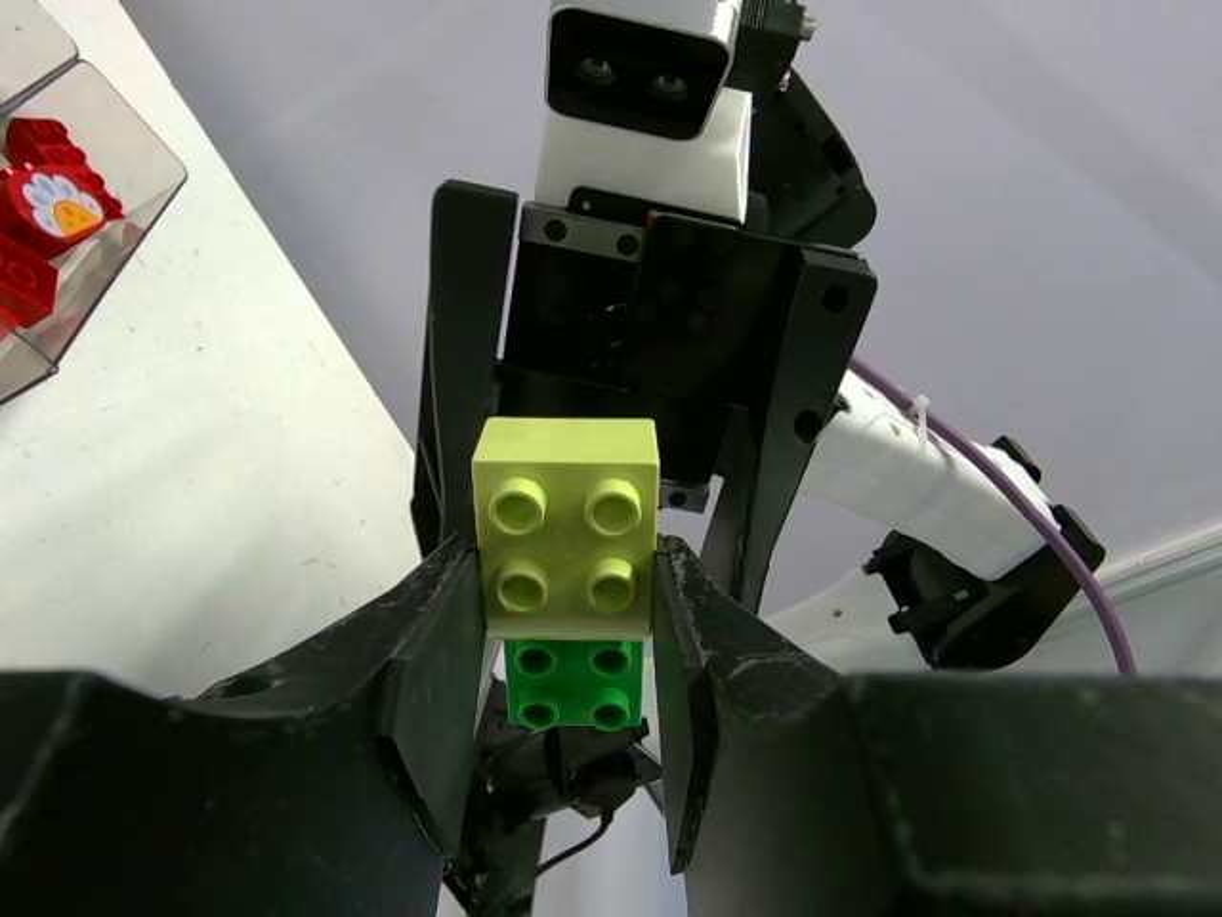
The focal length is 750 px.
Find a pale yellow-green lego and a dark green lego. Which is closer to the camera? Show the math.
Pale yellow-green lego: pixel (566, 486), depth ≈ 12.5 cm
Dark green lego: pixel (566, 682), depth ≈ 14.8 cm
Depths: 12.5 < 14.8
Closer to the camera: pale yellow-green lego
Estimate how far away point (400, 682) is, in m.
0.079
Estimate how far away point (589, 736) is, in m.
0.520
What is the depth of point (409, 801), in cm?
8.4
